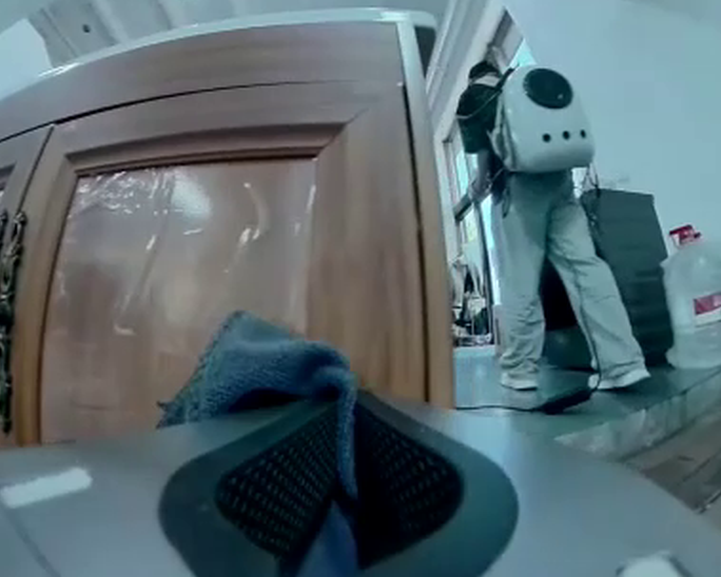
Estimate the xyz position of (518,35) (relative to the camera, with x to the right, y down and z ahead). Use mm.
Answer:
(2292, -3496, 2857)

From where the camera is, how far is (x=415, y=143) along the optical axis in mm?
148

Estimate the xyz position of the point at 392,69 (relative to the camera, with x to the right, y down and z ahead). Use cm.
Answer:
(2.3, -14.5, 15.9)

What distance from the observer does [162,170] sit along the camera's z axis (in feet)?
0.473

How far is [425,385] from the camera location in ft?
0.429

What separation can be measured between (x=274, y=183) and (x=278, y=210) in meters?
0.017

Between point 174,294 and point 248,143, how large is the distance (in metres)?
0.094

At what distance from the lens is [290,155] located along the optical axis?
149 millimetres

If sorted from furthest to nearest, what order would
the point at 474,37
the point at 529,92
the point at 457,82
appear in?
the point at 457,82 → the point at 474,37 → the point at 529,92

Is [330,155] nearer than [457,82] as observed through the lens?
Yes

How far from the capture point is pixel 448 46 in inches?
147.43

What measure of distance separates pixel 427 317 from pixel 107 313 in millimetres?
172

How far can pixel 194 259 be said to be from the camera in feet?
0.447

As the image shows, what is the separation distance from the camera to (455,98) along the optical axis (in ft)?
15.241

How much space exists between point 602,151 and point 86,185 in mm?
2914

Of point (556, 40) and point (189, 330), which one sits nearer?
point (189, 330)

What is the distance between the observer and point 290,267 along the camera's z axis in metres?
0.139
